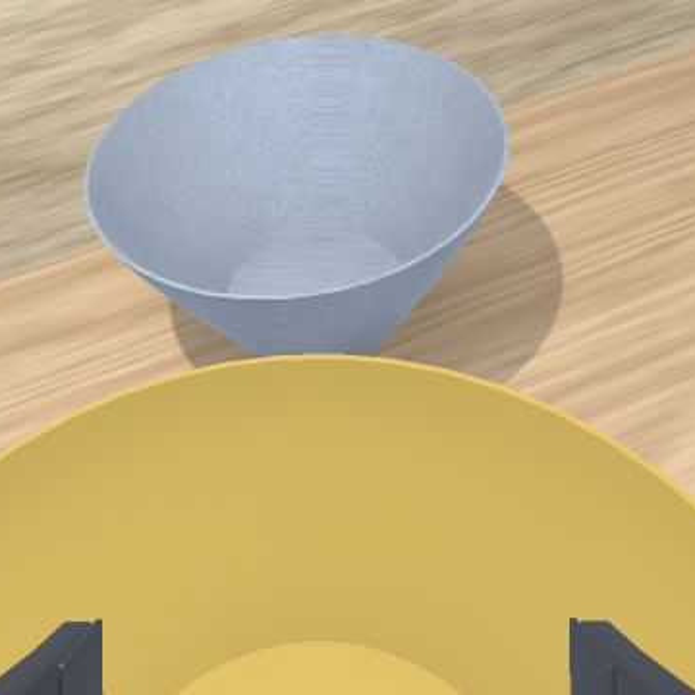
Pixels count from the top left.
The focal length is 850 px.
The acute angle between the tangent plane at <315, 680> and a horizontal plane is 0 degrees.
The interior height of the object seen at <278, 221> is 7.2 centimetres.
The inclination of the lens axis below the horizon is 49 degrees.
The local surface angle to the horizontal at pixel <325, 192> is 62 degrees.
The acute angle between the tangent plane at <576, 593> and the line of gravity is 38 degrees.
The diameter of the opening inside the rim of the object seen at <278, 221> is 14.2 centimetres.
